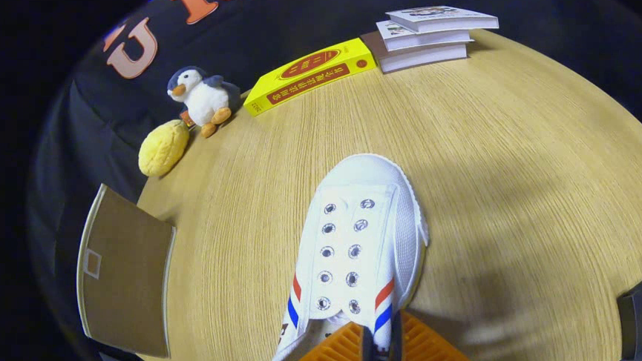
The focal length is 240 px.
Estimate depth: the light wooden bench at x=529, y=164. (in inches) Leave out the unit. 6.5
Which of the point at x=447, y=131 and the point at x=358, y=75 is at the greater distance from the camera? point at x=358, y=75
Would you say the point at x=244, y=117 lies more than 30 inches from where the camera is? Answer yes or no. no
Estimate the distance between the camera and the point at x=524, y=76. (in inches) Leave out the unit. 9.8
